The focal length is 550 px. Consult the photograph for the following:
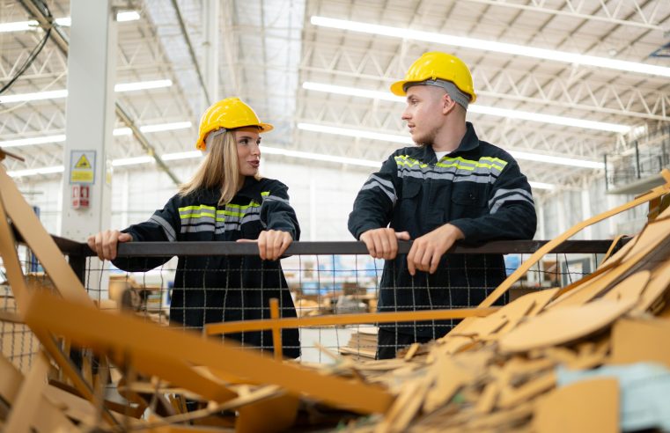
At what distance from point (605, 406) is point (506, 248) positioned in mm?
1242

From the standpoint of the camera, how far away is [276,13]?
13.8 meters

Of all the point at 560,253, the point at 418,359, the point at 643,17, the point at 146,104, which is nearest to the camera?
the point at 418,359

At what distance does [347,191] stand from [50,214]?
478 inches

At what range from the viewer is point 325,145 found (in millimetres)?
23406

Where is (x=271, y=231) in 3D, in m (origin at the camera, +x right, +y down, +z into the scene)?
(-0.22, 0.05, 1.91)

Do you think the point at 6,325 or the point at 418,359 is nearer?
the point at 418,359

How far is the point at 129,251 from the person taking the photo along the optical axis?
1953 mm

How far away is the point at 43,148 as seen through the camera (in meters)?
19.4

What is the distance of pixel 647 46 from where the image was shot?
12586 millimetres

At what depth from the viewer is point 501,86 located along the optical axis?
15.6 metres

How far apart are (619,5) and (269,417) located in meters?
12.1

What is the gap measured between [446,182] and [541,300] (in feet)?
3.32

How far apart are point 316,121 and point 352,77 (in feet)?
9.41

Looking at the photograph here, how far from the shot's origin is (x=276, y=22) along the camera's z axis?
14.3m

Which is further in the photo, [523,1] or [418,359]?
[523,1]

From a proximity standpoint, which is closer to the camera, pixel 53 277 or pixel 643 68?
pixel 53 277

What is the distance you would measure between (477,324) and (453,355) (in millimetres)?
280

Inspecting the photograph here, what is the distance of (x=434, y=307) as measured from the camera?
2.11 meters

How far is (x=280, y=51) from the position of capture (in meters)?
15.9

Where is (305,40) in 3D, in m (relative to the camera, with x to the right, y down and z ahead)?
(-0.80, -4.71, 14.87)

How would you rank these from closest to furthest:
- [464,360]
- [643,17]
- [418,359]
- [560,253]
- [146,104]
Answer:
[464,360] → [418,359] → [560,253] → [643,17] → [146,104]

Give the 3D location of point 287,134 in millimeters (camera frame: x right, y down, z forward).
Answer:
(-1903, -3295, 22203)
